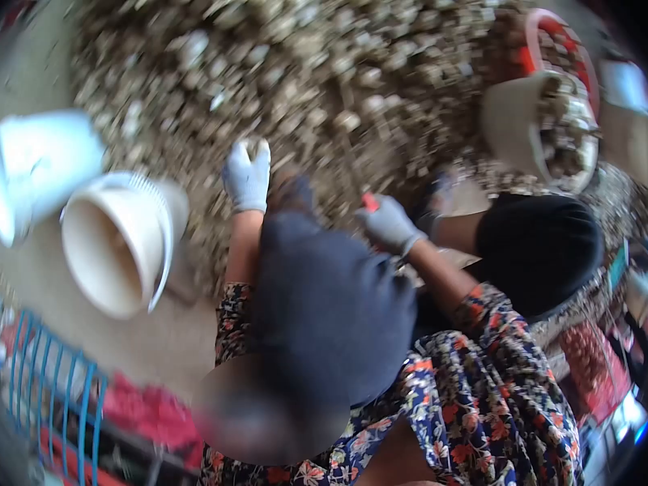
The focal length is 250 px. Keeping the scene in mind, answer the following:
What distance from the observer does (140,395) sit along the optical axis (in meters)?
1.04

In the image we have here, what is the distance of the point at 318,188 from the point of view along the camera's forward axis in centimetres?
56.3

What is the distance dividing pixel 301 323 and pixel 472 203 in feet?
2.03

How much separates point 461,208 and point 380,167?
0.24 metres

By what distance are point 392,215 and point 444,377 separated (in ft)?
0.79

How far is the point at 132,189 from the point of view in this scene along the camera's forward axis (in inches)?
15.79

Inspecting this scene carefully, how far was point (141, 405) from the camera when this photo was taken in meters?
1.02

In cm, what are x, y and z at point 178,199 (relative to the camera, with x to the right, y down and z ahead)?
(-36.2, -11.4, 54.1)

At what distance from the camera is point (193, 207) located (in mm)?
577

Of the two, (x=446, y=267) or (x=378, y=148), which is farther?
(x=378, y=148)

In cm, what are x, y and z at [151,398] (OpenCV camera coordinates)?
(-104.8, 96.3, 103.7)

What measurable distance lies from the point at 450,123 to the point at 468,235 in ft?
0.84

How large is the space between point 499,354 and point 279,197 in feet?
1.67

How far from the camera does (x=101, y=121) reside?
1.296 ft

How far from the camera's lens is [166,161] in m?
0.52

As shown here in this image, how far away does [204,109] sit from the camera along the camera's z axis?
430 mm

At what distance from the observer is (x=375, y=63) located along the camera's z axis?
0.41 meters

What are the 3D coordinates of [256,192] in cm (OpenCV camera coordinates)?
(-10.3, -7.8, 36.7)

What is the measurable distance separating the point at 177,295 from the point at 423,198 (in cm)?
78.2
